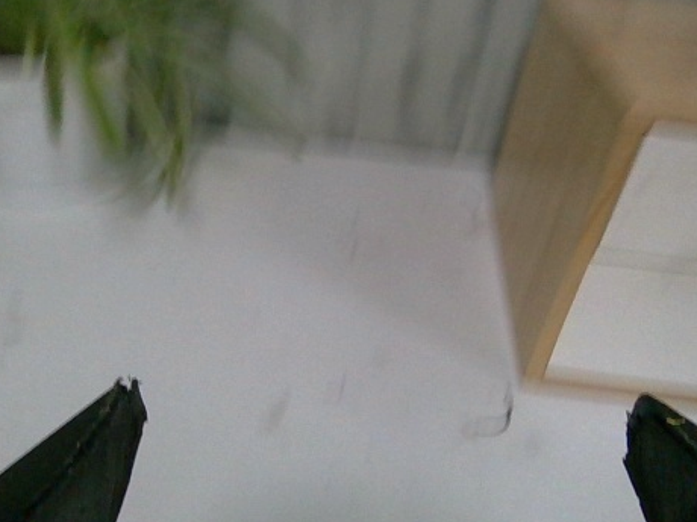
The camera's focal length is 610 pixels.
**Which is farther from the spot the photo was taken from, the spot at pixel (440,510) or the spot at pixel (432,43)?**
It would be the spot at pixel (432,43).

**Which is farther from the spot the photo was taken from, the spot at pixel (41,336) or the spot at pixel (303,71)?**
It would be the spot at pixel (303,71).

**Which is farther from the spot the photo was taken from, the spot at pixel (120,17) or the spot at pixel (317,38)?**
It would be the spot at pixel (317,38).

**depth from camera for the spot at pixel (378,9)
Use m.**
Its depth is about 0.594 m.

